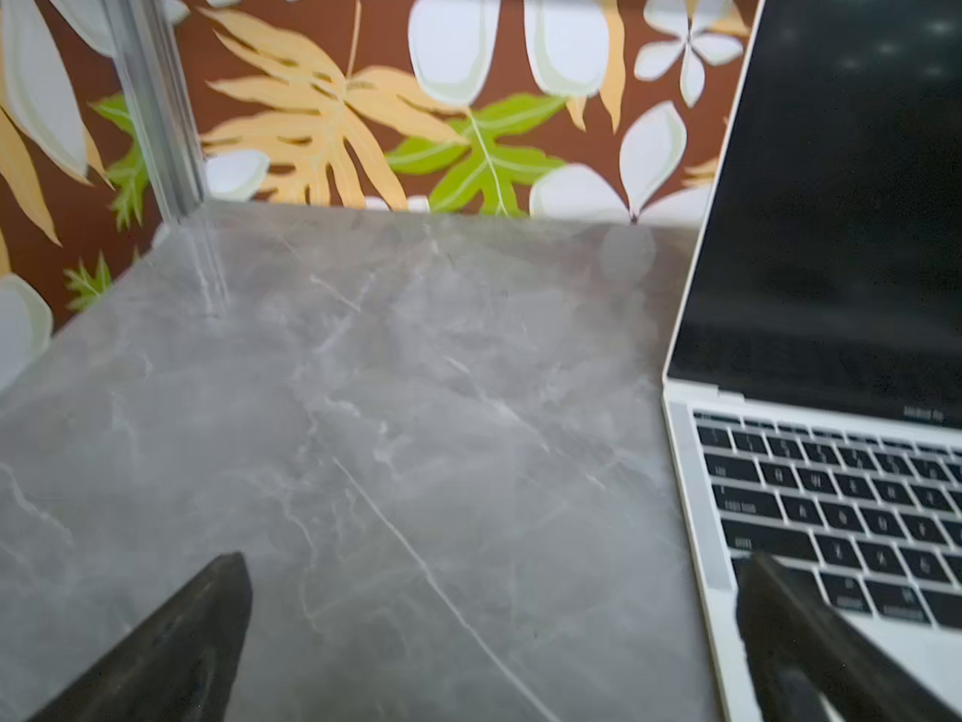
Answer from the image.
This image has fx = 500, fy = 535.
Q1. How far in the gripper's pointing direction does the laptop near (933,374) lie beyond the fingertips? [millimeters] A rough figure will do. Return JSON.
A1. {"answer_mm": 179}

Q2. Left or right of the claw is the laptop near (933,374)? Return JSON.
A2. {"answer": "right"}

